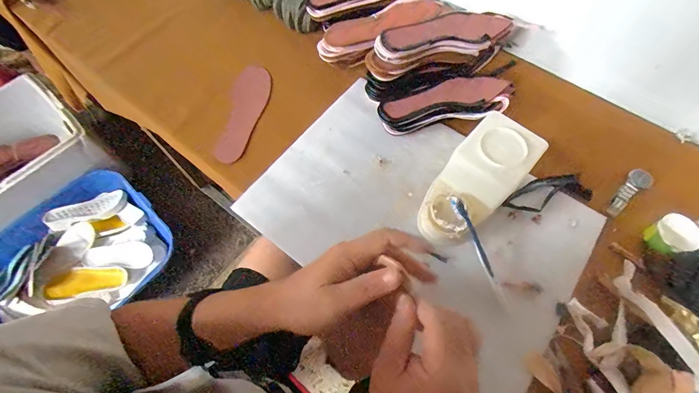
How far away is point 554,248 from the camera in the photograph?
514mm

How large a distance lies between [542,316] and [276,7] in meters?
0.783

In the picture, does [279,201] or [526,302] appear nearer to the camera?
[526,302]

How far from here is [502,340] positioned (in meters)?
0.446

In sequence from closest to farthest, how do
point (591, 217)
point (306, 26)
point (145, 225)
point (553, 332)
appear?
point (553, 332), point (591, 217), point (306, 26), point (145, 225)

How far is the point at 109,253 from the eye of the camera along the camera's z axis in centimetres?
110.0

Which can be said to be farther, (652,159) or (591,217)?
(652,159)

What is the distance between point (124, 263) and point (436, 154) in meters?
1.099

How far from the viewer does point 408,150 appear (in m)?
0.592

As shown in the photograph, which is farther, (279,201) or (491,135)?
(279,201)

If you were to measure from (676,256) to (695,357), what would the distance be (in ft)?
0.522

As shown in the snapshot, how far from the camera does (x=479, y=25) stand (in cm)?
56.7

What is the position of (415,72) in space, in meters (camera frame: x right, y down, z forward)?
(0.125, -0.233, 0.601)

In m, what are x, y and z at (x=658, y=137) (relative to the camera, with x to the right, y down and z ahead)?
(0.581, -0.111, 0.598)

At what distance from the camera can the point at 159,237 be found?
1.140 metres

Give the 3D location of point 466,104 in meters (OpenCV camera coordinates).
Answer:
(0.213, -0.168, 0.581)

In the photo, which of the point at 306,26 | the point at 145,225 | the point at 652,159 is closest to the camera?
the point at 652,159

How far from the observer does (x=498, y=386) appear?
43.0 cm

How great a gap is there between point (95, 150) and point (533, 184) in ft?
4.586

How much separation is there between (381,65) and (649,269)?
0.540 m

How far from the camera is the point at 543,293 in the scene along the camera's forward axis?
18.91 inches

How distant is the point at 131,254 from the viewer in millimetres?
1096

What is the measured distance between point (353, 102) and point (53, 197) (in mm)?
1244
